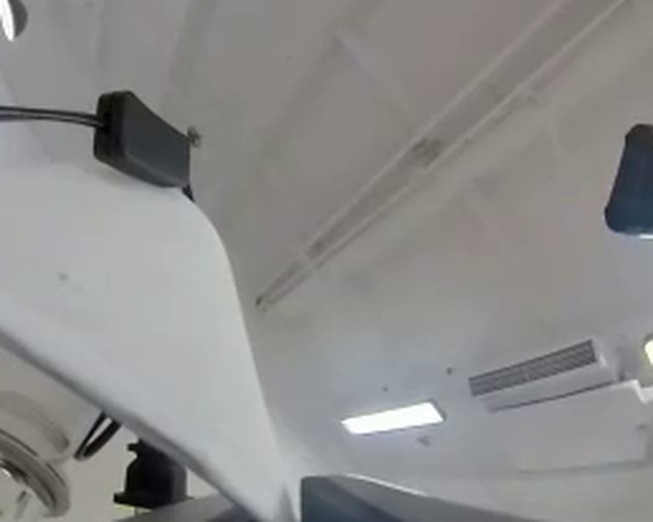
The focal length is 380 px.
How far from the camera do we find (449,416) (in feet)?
8.677

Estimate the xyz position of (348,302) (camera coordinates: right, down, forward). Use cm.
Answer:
(20.7, 39.0, 358.2)

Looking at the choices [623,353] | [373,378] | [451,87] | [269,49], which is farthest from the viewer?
[373,378]

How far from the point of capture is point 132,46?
12.723 feet

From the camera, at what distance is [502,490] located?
2.864 meters

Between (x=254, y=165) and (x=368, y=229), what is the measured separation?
1.394 m

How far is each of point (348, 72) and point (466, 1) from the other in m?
0.985

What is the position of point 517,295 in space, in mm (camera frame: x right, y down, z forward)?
(1305, 218, 2516)

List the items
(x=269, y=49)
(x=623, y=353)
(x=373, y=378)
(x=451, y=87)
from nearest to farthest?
(x=623, y=353) → (x=451, y=87) → (x=269, y=49) → (x=373, y=378)

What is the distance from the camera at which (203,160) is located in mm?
4079

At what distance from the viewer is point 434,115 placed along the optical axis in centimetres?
244.8

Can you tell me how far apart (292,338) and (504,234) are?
2688 millimetres

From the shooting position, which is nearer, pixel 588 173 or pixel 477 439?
pixel 588 173

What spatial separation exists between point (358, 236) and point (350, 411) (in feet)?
7.435

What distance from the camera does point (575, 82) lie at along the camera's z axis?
177.1cm

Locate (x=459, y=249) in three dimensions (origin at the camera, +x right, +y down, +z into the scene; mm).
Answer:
(934, -86, 2670)

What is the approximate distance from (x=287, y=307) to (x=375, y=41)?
2.757 metres

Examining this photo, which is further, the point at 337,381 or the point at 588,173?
the point at 337,381

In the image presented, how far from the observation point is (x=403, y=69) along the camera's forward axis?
8.045 feet

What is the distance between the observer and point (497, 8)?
75.27 inches

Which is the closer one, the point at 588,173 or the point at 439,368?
the point at 588,173

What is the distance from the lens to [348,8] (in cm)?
248.9

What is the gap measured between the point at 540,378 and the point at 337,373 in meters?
2.463
